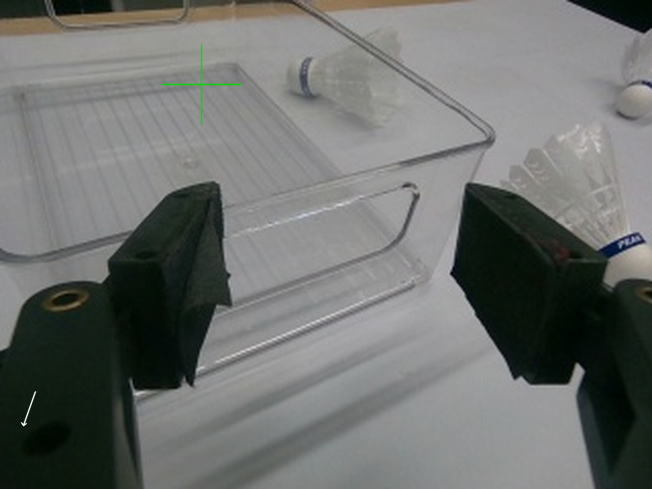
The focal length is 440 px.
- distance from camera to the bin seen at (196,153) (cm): 26.4
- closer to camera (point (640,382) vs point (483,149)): point (640,382)
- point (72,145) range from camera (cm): 25.5
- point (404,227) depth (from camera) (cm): 17.0
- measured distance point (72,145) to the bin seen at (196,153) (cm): 7.1
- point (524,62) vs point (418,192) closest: point (418,192)
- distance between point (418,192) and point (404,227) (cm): 1.8
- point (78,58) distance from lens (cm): 33.2
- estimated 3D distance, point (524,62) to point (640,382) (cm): 45.6
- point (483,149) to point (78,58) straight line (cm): 31.8
